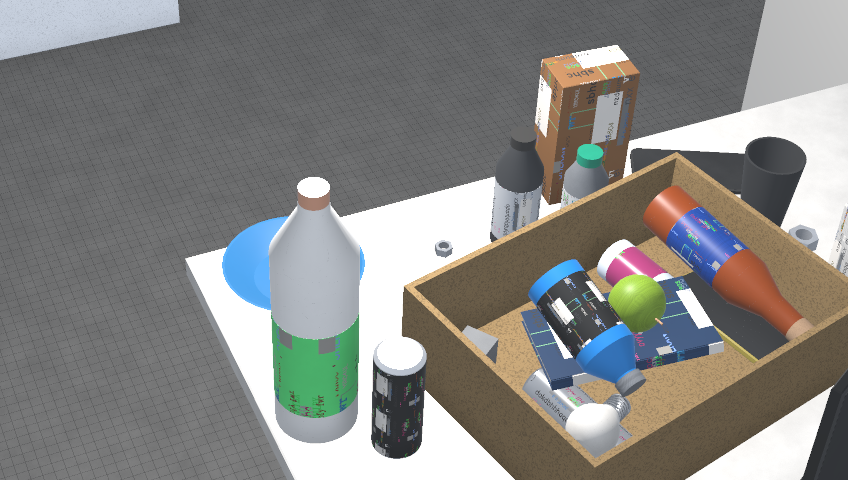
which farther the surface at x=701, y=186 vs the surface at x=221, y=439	the surface at x=221, y=439
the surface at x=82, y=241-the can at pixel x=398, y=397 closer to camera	the can at pixel x=398, y=397
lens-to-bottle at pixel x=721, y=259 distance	165cm
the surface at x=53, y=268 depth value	269cm
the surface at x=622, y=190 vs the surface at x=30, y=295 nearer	the surface at x=622, y=190
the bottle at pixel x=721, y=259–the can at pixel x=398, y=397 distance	41cm
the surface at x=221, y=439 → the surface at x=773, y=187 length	105cm
